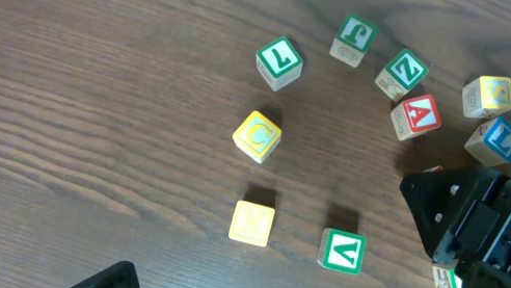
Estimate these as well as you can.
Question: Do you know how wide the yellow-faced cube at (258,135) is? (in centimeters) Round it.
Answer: 3 centimeters

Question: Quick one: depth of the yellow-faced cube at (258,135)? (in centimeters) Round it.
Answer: 27 centimeters

